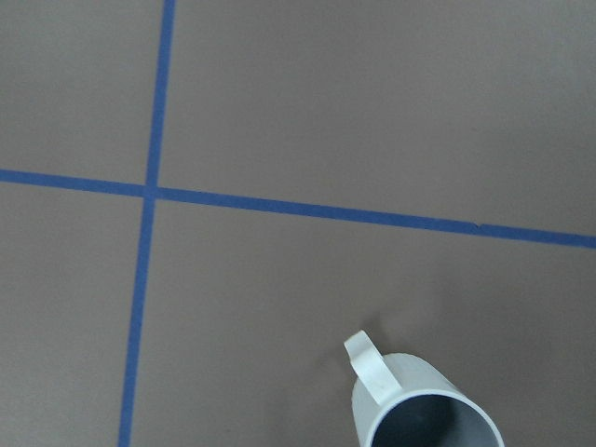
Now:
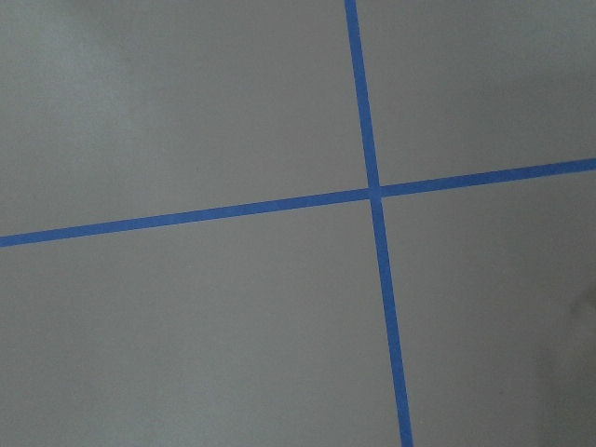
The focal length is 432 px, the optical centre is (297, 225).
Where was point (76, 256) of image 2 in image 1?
out of view
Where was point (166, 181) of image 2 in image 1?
out of view
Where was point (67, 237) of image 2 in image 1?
out of view
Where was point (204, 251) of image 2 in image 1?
out of view
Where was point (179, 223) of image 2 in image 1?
out of view
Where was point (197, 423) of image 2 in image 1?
out of view
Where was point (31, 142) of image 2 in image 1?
out of view
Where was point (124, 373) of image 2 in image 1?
out of view
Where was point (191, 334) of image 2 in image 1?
out of view
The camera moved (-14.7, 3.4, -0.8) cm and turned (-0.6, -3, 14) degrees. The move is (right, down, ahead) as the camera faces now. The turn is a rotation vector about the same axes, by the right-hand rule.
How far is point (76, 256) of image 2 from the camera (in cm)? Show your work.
In image 1: out of view, so can't triangulate
Depth by eye ≈ 40.9 cm
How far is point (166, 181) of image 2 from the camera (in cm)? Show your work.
In image 1: out of view, so can't triangulate
Depth by eye ≈ 40.1 cm
